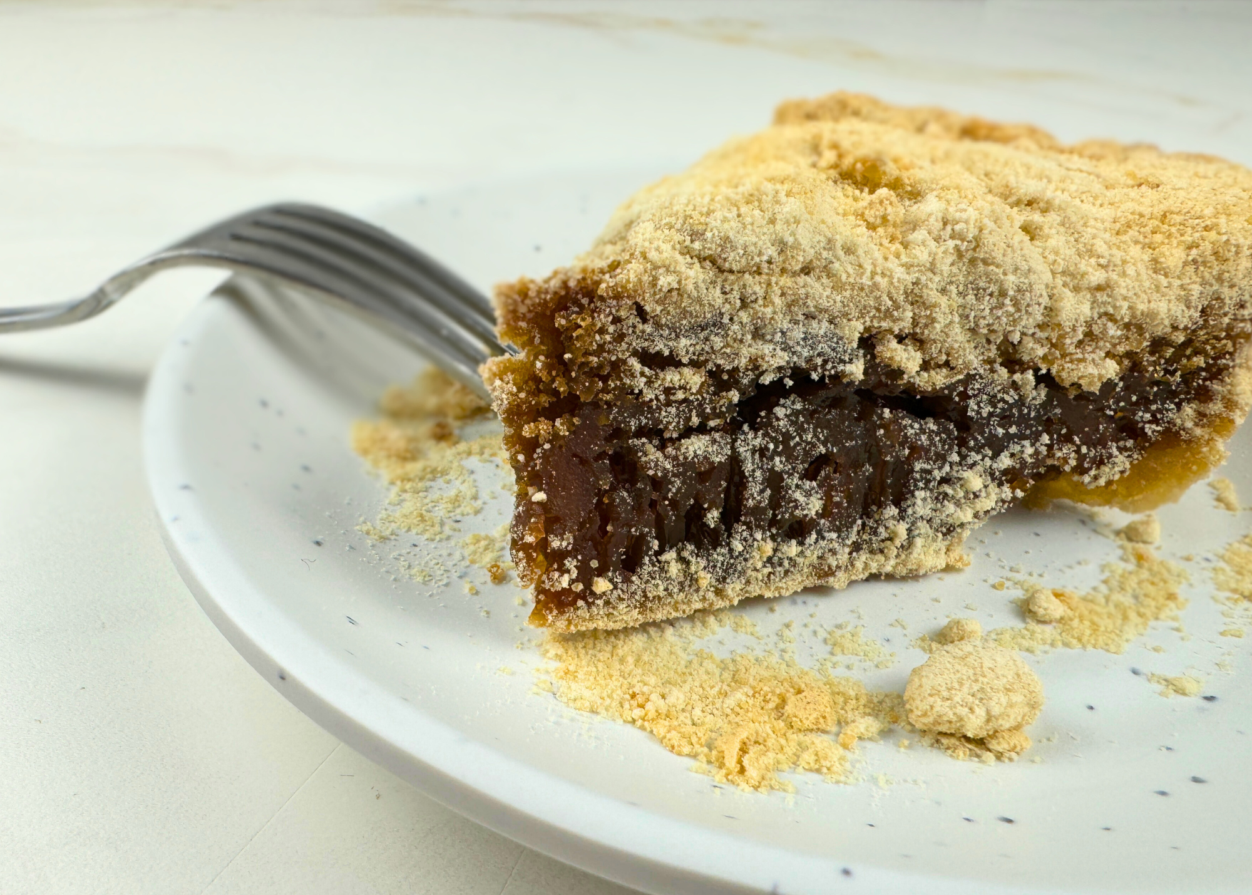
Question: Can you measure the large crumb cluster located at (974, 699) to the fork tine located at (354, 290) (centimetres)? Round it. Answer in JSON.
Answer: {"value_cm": 12}

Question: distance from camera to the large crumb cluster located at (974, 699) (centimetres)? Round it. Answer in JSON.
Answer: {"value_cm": 20}

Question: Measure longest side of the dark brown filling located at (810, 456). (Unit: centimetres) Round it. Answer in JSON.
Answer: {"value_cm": 10}

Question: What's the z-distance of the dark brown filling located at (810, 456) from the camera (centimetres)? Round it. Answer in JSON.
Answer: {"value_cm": 22}

